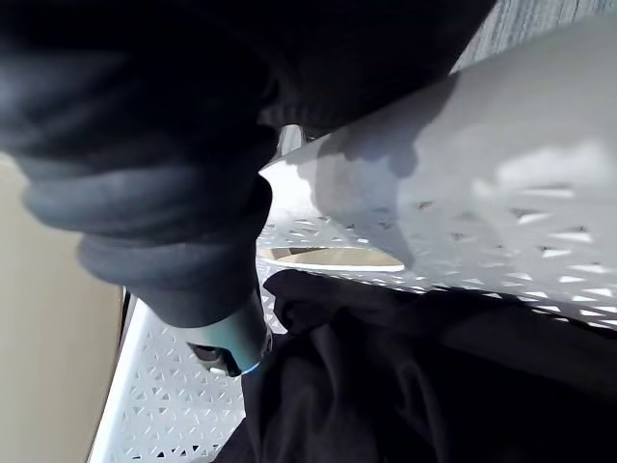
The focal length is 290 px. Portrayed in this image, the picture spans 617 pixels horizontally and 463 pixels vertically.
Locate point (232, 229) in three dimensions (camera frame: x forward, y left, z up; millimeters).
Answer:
(63, 15, 3)

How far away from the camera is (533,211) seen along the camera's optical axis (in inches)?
2.35

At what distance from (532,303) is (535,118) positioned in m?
0.099

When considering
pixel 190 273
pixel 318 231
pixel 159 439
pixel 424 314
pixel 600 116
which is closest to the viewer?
pixel 600 116

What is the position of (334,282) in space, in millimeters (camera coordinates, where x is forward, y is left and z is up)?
(199, -23, -26)

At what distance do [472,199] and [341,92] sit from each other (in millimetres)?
38

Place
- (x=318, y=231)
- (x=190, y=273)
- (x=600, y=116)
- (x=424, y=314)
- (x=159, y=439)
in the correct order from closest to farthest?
1. (x=600, y=116)
2. (x=190, y=273)
3. (x=318, y=231)
4. (x=424, y=314)
5. (x=159, y=439)

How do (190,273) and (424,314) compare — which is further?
(424,314)

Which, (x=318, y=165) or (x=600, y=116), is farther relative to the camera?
(x=318, y=165)

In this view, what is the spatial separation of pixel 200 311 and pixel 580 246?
3.50 inches

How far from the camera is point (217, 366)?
87 mm

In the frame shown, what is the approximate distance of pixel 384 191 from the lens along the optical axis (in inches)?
3.06

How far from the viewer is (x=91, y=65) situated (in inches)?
1.34

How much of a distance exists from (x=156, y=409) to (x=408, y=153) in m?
0.238

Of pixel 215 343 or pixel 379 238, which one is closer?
pixel 215 343

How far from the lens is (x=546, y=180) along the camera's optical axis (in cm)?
5.3

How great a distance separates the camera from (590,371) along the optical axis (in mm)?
113

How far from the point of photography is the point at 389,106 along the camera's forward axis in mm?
71

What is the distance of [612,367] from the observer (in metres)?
0.111

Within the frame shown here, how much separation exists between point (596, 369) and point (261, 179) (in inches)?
5.83

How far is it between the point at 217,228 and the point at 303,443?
0.131 metres

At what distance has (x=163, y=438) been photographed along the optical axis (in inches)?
8.26

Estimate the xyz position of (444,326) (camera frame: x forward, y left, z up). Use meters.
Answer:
(0.143, -0.071, -0.041)
